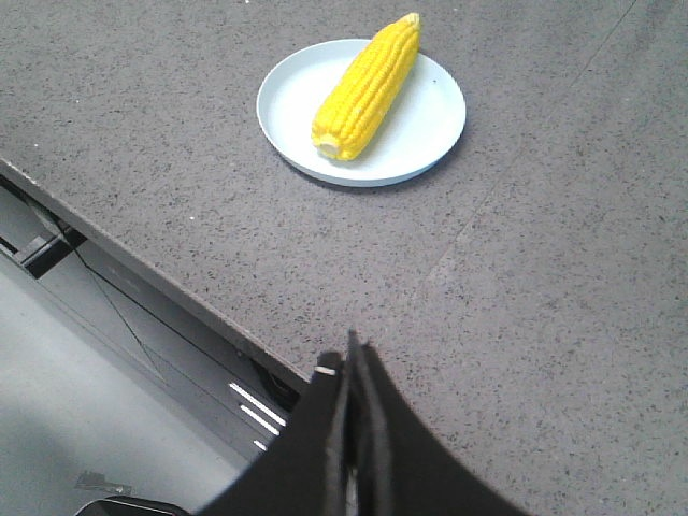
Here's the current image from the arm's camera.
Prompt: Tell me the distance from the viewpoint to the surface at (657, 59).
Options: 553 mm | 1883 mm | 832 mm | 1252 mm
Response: 553 mm

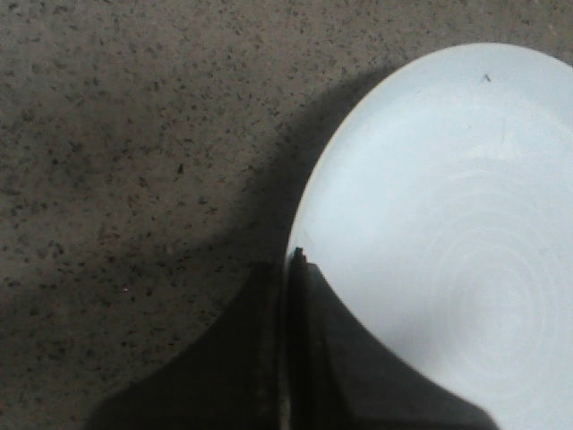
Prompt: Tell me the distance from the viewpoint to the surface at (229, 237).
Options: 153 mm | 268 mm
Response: 153 mm

